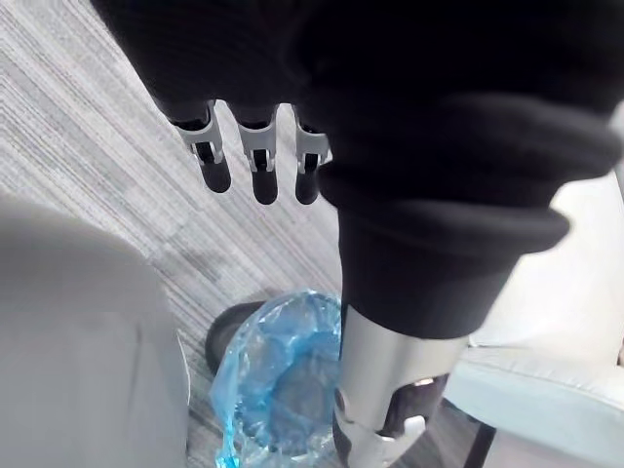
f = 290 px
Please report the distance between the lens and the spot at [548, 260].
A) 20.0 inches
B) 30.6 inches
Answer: A
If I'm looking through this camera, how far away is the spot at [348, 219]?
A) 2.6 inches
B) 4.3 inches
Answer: A
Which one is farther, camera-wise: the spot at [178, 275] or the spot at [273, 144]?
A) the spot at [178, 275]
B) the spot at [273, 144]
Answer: A
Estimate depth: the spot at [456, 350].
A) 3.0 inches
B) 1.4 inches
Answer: A
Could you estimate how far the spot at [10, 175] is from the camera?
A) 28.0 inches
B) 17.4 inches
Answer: B
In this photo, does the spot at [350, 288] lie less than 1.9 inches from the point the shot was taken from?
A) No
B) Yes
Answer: A
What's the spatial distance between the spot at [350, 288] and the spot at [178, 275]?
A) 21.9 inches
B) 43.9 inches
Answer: A
